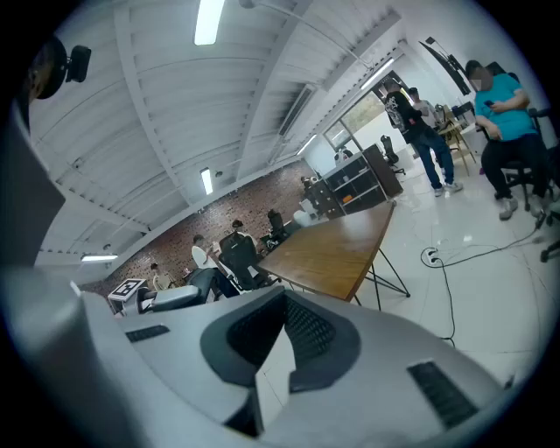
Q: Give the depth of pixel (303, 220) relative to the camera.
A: 4.23 m
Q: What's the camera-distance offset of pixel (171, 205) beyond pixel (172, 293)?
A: 2.66 m
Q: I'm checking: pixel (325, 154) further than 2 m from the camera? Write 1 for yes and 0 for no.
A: 1
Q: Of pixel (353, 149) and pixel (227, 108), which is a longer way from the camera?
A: Pixel (353, 149)
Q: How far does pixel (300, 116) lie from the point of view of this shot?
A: 2.37 m
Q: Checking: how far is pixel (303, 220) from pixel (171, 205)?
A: 3.85 m
